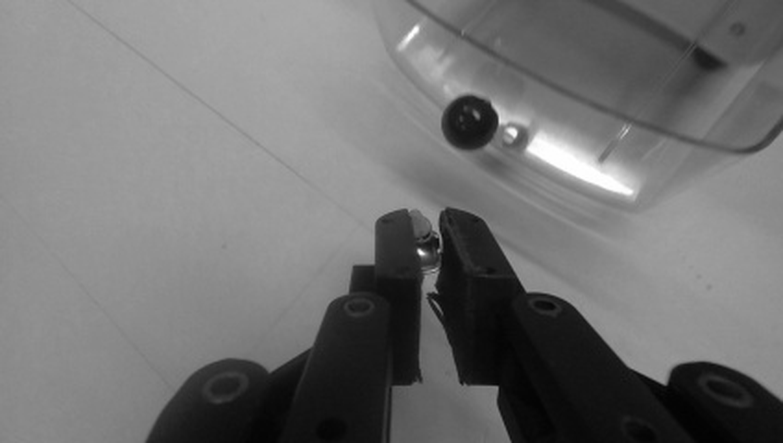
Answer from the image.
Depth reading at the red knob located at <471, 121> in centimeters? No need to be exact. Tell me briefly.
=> It's 12cm away.
